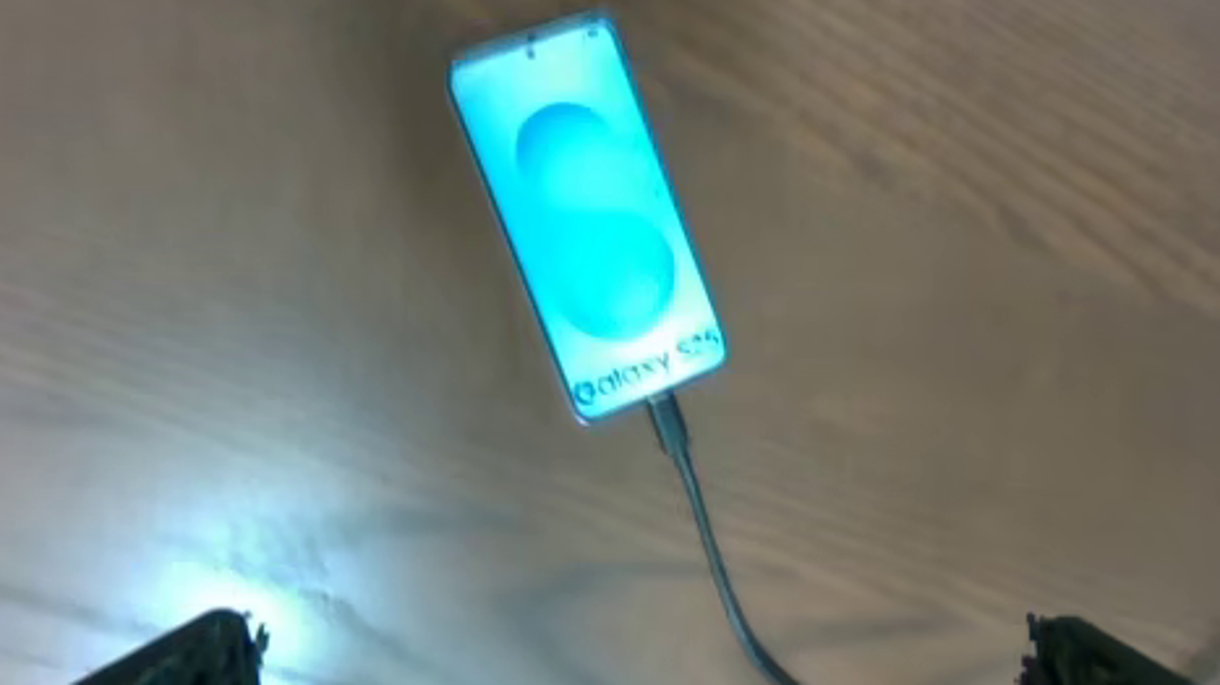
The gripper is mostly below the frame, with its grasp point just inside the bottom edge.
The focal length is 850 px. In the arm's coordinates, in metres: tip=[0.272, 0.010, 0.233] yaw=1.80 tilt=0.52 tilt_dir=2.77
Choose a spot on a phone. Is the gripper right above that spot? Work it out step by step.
Phone: pixel (547, 103)
Going straight down, the gripper lands at: (440, 428)
Error right in the image ≈ 0.037 m
Error up in the image ≈ 0.124 m
Image right, in the arm's axes = (cos(yaw), sin(yaw)) = (cos(1.80), sin(1.80)) = (-0.227, 0.974)
Image up, in the arm's axes = (-sin(yaw), cos(yaw)) = (-0.974, -0.227)
Move = error right * image right + error up * image up = 0.037 * (-0.227, 0.974) + 0.124 * (-0.974, -0.227) = (-0.129, 0.008) m
New position = tip + move = (0.272, 0.010) + (-0.129, 0.008) = (0.143, 0.018) m
Distance to move = sqrt((-0.129)^2 + 0.008^2) = 0.129 m
Lined up (within 0.02 m)? 0.129 >= 0.02, so no
